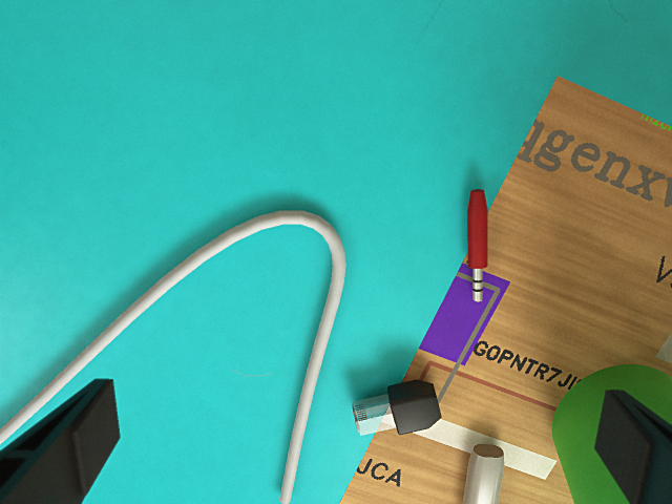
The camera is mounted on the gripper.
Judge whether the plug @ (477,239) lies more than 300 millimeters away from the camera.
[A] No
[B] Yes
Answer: [A] No
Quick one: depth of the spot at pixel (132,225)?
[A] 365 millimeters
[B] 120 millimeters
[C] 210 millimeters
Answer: [C] 210 millimeters
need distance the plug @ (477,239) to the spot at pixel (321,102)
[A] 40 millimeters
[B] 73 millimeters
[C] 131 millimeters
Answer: [B] 73 millimeters
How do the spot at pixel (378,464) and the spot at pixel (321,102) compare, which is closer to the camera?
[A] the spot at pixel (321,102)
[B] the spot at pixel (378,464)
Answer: [A] the spot at pixel (321,102)
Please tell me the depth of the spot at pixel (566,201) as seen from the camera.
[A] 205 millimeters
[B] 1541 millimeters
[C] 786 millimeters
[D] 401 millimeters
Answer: [A] 205 millimeters
